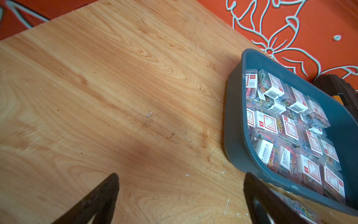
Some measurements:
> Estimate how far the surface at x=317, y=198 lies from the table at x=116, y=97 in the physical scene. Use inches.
roughly 12.2 inches
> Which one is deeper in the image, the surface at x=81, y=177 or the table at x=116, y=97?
the table at x=116, y=97
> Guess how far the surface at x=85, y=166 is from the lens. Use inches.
roughly 5.9 inches
